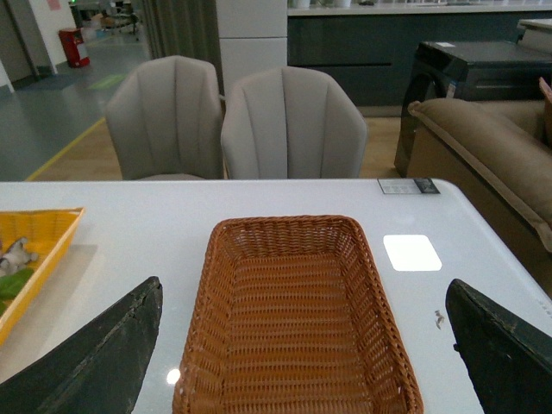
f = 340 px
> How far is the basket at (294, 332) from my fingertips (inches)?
15.3 in
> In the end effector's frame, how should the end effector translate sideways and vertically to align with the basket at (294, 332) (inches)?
0.6 in right, 11.9 in down
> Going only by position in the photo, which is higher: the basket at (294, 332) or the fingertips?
the fingertips
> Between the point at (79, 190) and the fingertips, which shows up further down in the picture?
the fingertips
